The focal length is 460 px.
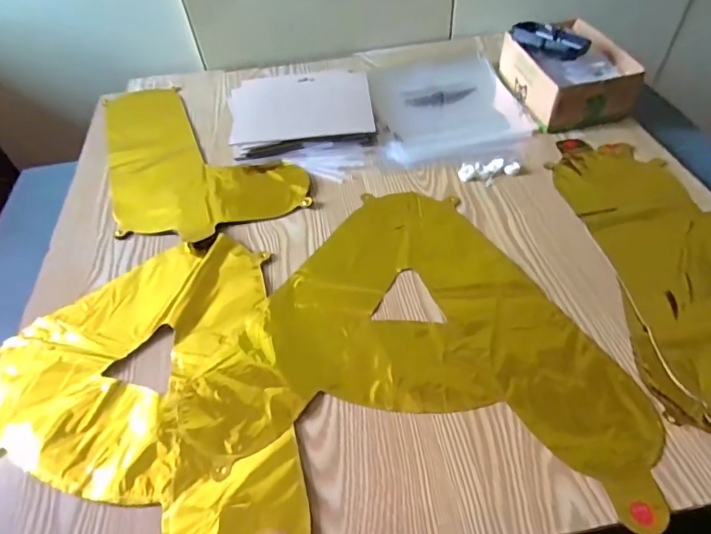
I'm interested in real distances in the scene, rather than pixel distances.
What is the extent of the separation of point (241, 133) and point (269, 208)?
173 millimetres

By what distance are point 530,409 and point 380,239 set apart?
24.2 centimetres

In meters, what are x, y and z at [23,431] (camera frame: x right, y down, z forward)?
(-0.295, 0.146, 0.406)

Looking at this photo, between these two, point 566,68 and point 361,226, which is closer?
point 361,226

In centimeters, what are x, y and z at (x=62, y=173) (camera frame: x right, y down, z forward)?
(-47.8, -15.2, 74.4)

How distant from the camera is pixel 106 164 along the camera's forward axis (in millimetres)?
681

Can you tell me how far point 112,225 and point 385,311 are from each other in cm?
37.5

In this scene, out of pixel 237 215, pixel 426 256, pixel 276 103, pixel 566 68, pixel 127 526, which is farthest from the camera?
pixel 276 103

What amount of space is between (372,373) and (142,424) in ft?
0.684

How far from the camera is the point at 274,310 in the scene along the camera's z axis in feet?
1.567

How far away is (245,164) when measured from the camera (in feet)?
2.136

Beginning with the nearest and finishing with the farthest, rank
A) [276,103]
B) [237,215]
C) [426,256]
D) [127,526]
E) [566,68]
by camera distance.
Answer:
[127,526], [426,256], [237,215], [566,68], [276,103]

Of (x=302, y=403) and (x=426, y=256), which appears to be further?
(x=426, y=256)

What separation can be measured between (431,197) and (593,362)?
0.265 metres

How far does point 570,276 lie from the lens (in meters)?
0.484

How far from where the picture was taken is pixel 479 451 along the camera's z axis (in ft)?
1.216

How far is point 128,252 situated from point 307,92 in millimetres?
377

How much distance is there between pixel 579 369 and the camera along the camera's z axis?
41.3 centimetres

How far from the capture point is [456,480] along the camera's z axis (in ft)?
1.174

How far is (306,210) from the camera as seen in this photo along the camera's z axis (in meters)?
0.581

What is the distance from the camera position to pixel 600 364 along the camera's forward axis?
1.359ft

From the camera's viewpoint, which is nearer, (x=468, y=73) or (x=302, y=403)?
(x=302, y=403)

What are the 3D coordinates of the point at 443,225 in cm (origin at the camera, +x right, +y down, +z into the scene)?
(10.4, -4.9, 54.0)
